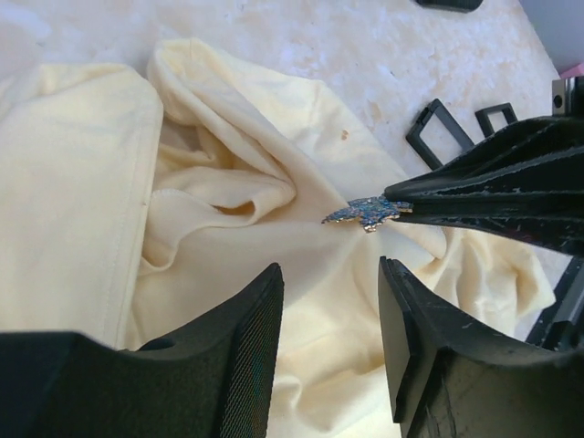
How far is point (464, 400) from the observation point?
54 mm

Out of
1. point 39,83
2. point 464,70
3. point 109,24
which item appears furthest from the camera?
point 464,70

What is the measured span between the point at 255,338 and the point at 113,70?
7.35 inches

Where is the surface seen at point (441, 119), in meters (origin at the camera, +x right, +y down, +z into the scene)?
(0.153, -0.103, 0.390)

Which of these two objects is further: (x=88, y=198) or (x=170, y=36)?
(x=170, y=36)

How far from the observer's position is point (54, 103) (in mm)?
198

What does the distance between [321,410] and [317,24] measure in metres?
0.31

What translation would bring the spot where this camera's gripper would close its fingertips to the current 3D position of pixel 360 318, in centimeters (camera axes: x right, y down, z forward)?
(3.4, 5.2, 13.2)

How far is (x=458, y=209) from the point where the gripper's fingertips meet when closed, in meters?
0.06

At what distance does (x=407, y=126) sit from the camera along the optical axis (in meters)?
0.38

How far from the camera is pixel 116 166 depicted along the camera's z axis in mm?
200

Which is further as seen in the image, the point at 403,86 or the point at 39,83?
the point at 403,86

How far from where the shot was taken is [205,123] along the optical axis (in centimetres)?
24.0

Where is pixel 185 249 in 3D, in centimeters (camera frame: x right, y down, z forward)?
(-5.5, 1.6, 21.5)

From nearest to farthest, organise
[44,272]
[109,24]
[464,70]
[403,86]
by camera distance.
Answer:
[44,272] → [109,24] → [403,86] → [464,70]

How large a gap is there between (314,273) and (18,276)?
0.14 metres

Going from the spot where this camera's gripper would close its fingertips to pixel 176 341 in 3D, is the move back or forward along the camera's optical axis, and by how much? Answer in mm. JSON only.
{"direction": "back", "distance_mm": 70}

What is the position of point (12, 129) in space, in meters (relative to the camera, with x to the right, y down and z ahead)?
(-0.125, -0.041, 0.191)

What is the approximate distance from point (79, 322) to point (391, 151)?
0.901 ft

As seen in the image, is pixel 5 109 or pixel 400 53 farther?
pixel 400 53

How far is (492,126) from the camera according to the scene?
440mm

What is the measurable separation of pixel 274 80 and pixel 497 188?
0.21 metres

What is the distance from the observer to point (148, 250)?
21.3 centimetres

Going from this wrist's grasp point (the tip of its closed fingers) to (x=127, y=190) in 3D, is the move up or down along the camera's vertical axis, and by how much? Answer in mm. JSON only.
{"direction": "up", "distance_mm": 33}

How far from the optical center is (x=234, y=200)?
230mm

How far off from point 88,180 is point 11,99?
6.7cm

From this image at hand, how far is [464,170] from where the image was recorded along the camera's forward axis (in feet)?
0.57
